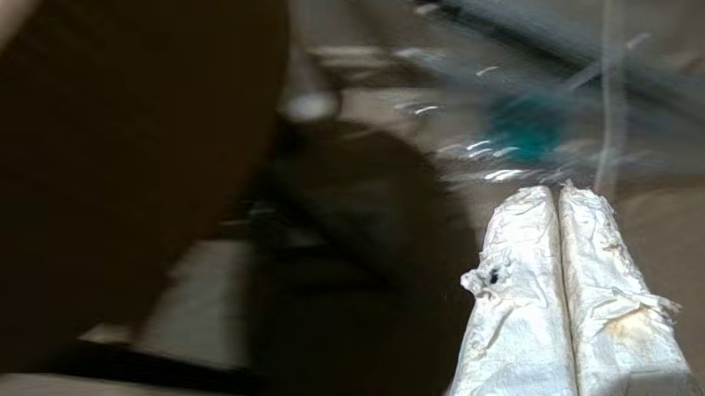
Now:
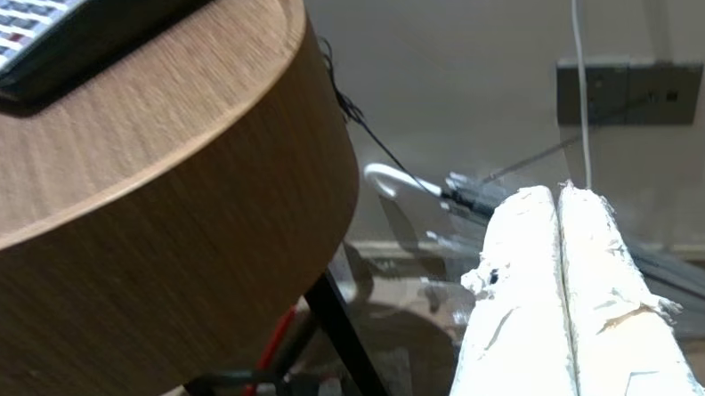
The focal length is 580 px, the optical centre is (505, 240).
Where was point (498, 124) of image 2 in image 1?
out of view
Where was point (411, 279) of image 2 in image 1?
[386, 94]
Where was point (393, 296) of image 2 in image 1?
[367, 114]
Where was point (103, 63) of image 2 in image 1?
out of view
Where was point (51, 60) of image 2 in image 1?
out of view
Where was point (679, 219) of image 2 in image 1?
out of view
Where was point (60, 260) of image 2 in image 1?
out of view
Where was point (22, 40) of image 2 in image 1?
out of view
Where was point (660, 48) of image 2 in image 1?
out of view
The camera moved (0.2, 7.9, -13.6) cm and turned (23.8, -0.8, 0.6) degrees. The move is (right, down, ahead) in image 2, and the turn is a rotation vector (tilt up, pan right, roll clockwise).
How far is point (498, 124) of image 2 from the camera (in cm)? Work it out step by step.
Same point in image 1: out of view, so can't triangulate
Depth ≈ 78.1 cm
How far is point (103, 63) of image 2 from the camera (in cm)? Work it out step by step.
Same point in image 1: out of view, so can't triangulate
Depth ≈ 41.7 cm
